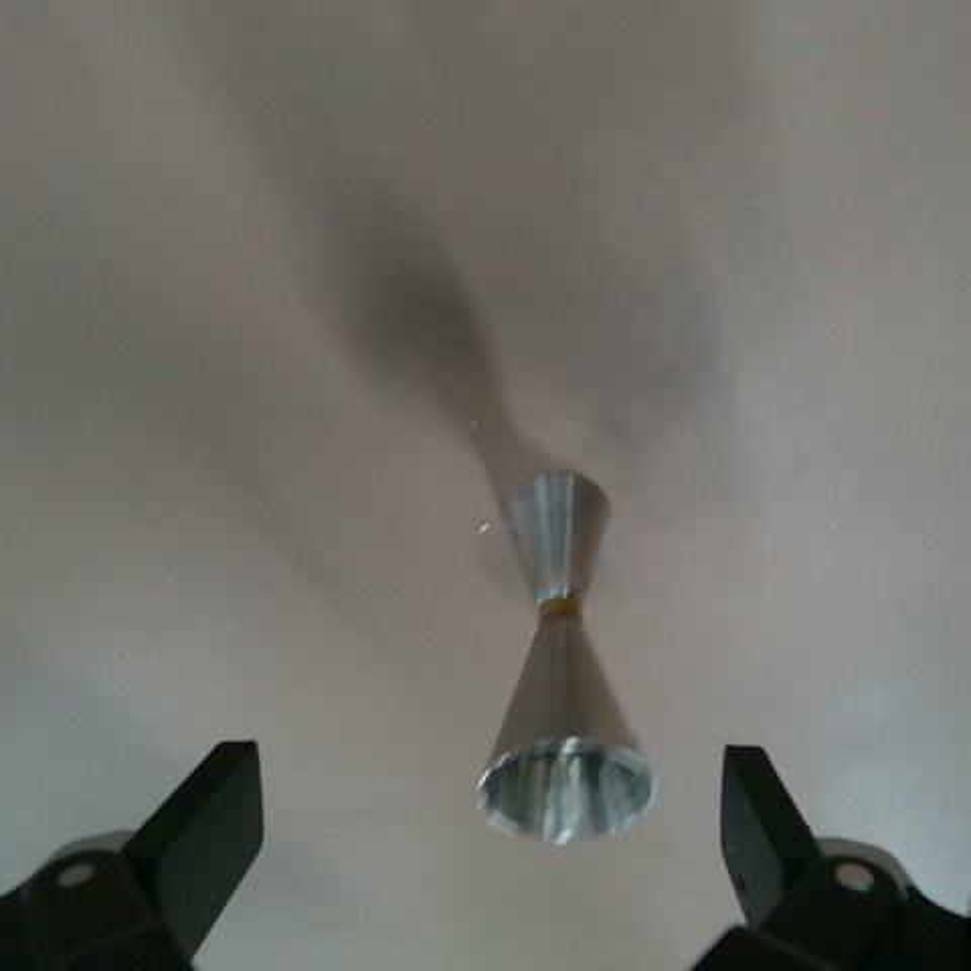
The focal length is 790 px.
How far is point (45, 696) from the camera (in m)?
0.367
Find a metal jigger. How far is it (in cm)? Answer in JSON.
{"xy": [567, 777], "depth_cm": 22.2}
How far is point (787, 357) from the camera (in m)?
0.257
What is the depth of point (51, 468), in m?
0.281
